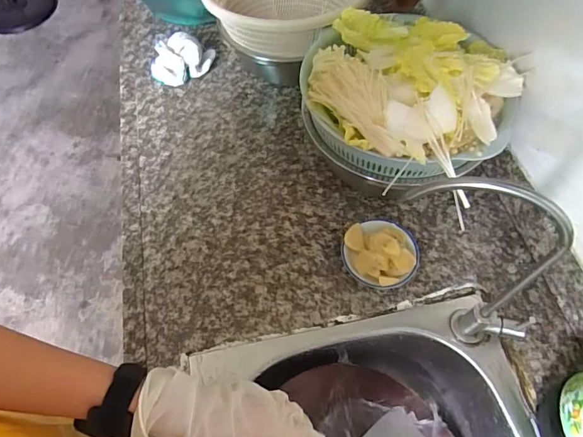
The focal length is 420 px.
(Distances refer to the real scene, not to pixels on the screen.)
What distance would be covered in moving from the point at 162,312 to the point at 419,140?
14.62 inches

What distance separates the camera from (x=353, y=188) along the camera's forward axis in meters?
0.613

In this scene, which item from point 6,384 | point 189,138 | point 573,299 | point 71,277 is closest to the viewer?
point 6,384

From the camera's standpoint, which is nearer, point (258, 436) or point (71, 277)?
point (258, 436)

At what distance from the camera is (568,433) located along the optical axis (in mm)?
404

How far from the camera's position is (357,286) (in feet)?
1.767

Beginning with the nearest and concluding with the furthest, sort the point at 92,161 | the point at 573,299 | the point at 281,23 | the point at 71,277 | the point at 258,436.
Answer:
the point at 258,436, the point at 573,299, the point at 281,23, the point at 71,277, the point at 92,161

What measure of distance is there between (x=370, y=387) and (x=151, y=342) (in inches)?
10.88

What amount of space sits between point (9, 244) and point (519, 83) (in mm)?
1585

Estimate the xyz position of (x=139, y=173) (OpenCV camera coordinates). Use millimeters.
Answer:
(-231, -69, 628)

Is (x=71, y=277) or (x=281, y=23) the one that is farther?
(x=71, y=277)

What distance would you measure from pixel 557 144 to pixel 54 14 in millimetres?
2494

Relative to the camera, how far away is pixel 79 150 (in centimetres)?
164.6

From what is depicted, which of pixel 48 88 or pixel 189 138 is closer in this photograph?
pixel 189 138

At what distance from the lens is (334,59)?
49.5 centimetres

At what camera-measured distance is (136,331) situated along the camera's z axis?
50.7 cm

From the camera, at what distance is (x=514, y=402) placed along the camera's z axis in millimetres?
469

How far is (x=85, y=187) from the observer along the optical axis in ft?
5.131

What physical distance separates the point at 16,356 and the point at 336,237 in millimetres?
383

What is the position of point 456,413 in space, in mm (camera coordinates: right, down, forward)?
(224, 264, 569)

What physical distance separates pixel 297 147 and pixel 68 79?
1678 millimetres

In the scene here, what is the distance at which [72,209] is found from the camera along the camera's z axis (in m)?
1.527

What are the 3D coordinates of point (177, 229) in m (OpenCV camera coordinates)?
(-0.161, 0.015, 0.583)
